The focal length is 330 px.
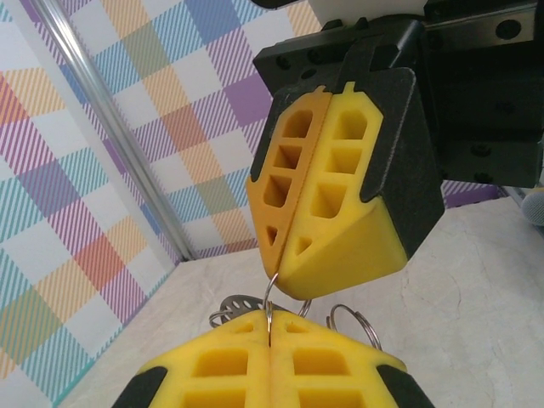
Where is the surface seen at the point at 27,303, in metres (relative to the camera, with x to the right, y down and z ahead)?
(-0.404, 0.167, 0.557)

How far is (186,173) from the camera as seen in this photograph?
819 mm

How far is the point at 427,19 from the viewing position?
114mm

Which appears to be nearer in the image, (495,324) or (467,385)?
(467,385)

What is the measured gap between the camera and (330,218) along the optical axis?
0.101 m

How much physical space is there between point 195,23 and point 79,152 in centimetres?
36.5

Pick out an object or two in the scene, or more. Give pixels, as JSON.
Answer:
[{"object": "keyring", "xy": [269, 302]}]

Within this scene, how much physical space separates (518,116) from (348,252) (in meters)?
0.073

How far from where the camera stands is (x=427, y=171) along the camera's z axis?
0.101m

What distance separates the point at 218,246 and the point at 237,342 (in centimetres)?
83.3

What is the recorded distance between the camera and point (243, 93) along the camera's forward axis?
69.0cm

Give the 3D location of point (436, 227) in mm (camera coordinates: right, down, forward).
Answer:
(280, 37, 550)

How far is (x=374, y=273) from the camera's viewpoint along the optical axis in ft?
0.327

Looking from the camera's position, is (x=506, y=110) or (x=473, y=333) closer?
(x=506, y=110)

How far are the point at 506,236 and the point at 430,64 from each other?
463 mm

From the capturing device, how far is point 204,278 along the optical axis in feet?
2.348

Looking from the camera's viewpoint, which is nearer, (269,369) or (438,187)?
(269,369)

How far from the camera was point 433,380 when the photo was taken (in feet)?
1.063
